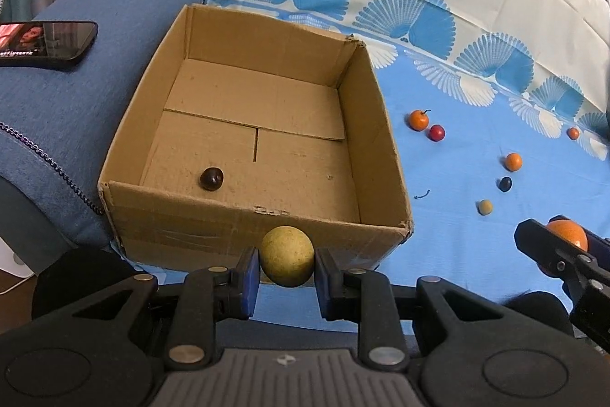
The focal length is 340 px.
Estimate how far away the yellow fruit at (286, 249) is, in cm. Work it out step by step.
Actual size ≈ 2.5 cm
Edges: (286, 226), (286, 286)
Size in pixels = 286 - 226 = 60 px
Depth = focal length * actual size / size in pixels = 340 * 2.5 / 60 = 14.2 cm
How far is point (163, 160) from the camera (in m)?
0.391
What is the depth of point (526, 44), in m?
0.717
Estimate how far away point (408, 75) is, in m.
0.699
